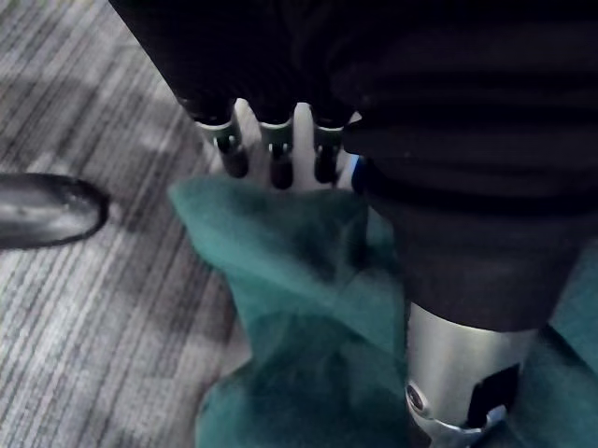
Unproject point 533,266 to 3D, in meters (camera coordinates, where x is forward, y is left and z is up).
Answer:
(0.061, -0.048, -0.007)

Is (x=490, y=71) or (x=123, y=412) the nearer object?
(x=490, y=71)

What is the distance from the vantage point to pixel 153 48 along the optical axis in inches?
3.25

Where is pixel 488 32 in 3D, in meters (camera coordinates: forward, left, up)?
(0.046, -0.029, 0.033)

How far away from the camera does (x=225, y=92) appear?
9.9 centimetres

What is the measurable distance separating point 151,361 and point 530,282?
282 millimetres

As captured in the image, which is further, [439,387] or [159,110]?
[159,110]

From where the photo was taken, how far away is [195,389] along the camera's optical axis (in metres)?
0.258

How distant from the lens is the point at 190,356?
0.859ft

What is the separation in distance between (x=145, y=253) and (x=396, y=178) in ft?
0.875

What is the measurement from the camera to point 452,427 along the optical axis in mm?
91

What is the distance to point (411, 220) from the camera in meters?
0.066

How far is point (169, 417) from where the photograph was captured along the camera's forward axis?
246mm

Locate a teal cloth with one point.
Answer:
[299, 308]

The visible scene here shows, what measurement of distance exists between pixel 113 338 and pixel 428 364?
25.9 centimetres

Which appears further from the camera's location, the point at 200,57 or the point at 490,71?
the point at 200,57

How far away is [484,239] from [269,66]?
0.074m

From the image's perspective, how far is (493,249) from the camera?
6.1cm
